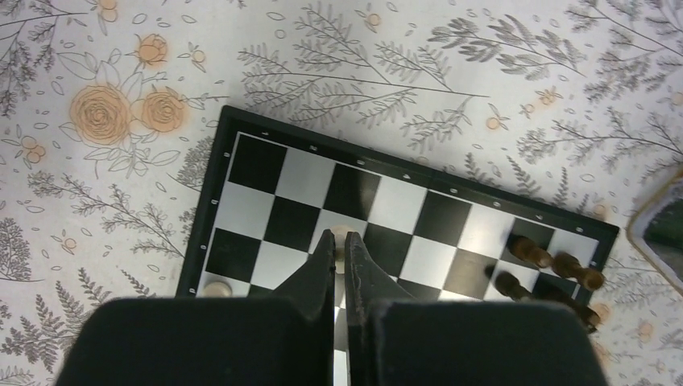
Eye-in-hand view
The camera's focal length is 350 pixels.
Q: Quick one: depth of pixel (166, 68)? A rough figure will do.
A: 23 centimetres
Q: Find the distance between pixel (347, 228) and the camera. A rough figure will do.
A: 23 centimetres
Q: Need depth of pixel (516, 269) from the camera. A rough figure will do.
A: 24 centimetres
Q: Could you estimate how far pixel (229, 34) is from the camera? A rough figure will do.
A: 22 centimetres
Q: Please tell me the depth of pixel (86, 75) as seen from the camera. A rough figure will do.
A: 22 centimetres
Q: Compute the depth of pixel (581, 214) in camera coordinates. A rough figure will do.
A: 24 centimetres
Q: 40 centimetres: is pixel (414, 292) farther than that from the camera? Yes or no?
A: no
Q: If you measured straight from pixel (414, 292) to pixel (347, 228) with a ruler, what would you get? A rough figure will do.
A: 7 centimetres
